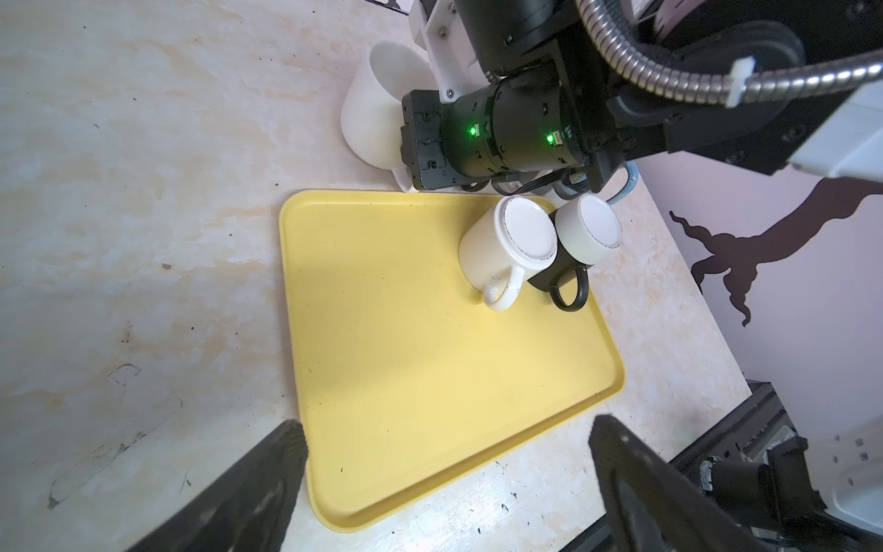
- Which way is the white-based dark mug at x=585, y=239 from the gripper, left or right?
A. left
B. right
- B
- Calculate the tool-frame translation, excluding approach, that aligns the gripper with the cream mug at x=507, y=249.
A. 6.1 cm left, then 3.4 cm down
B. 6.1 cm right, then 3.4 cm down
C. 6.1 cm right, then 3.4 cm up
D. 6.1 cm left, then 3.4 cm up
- B
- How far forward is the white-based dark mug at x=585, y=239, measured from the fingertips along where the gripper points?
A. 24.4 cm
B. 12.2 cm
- A
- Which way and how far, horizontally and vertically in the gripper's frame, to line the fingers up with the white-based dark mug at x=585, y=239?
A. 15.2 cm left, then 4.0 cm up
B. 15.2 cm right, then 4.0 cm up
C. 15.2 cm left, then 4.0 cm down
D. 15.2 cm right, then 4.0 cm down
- D
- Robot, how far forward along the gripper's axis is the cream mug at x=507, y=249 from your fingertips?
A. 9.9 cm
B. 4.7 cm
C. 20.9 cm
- C
